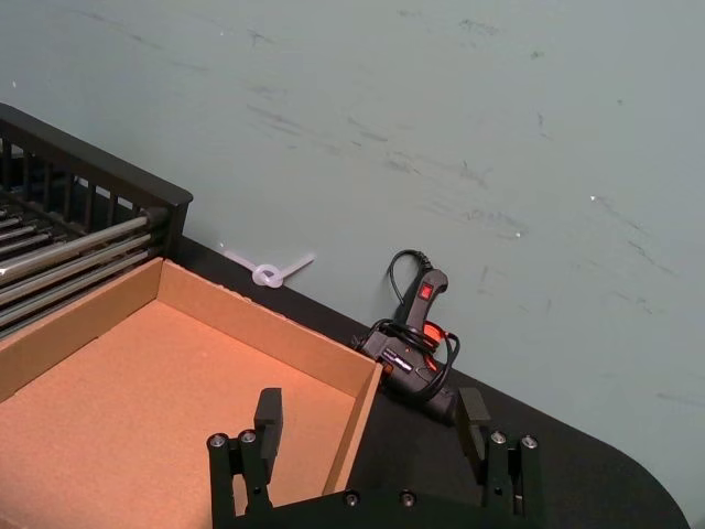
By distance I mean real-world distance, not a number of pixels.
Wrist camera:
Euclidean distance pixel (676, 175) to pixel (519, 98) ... 127 millimeters
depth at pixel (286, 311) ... 416 millimeters
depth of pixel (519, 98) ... 327 millimeters
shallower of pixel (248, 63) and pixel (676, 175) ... pixel (676, 175)
